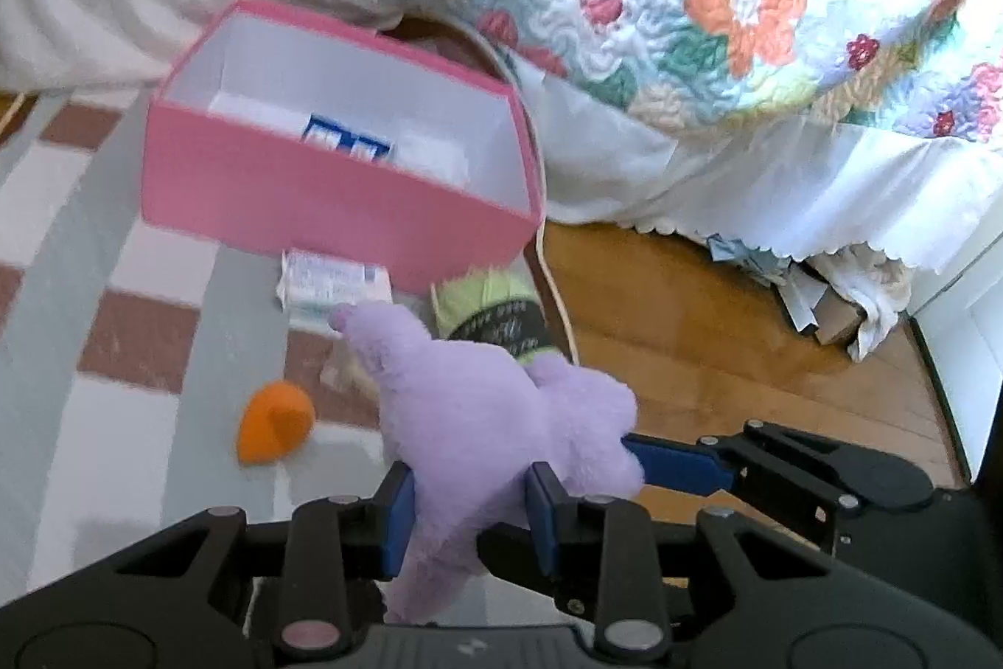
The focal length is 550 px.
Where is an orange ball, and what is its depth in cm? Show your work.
Location: (280, 412)
Edge pixels: (244, 412), (304, 442)
Apparent span = sqrt((304 - 244)**2 + (442 - 412)**2) = 67 px
Physical span ~ 3.7 cm
Distance from the camera = focal length * physical span / apparent span = 550 * 3.7 / 67 = 30.4 cm
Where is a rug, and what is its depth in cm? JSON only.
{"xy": [67, 369], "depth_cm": 26.7}
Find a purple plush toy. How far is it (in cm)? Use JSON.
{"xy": [435, 395], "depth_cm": 15.7}
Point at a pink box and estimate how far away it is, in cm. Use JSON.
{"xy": [231, 169], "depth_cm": 32.3}
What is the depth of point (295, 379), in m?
0.344
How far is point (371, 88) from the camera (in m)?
0.481
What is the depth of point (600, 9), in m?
0.430
